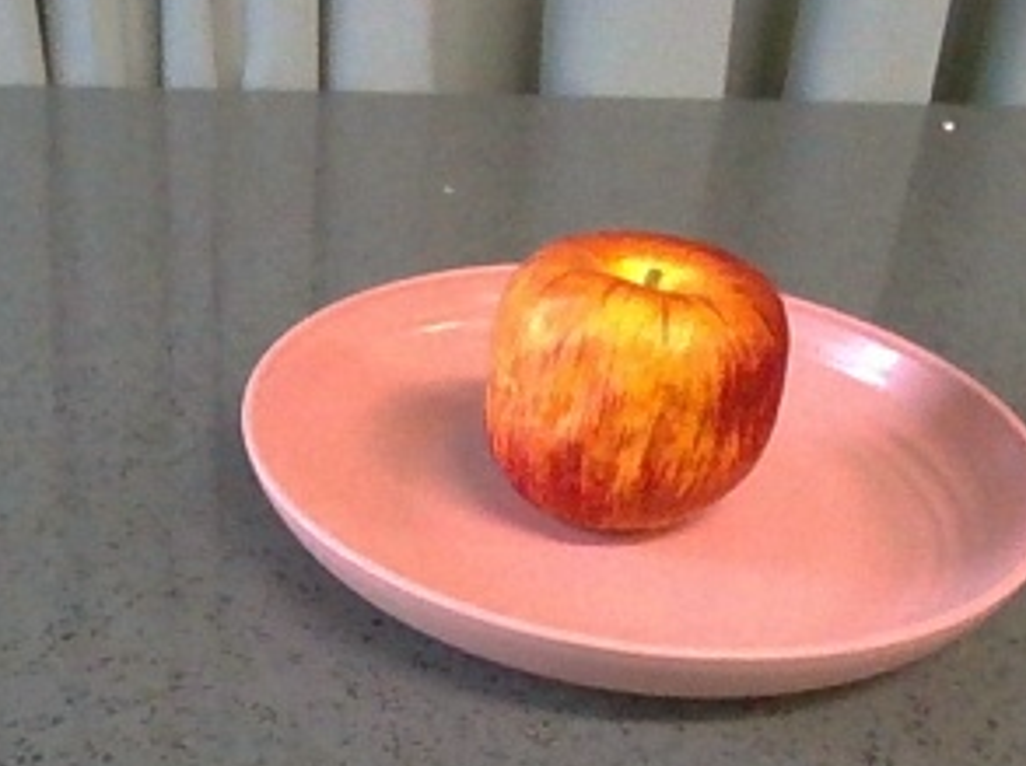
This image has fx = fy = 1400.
- estimated width of the apple located at (639, 369): 66 millimetres
- distance the apple located at (639, 369) to the plate located at (894, 515): 94 millimetres
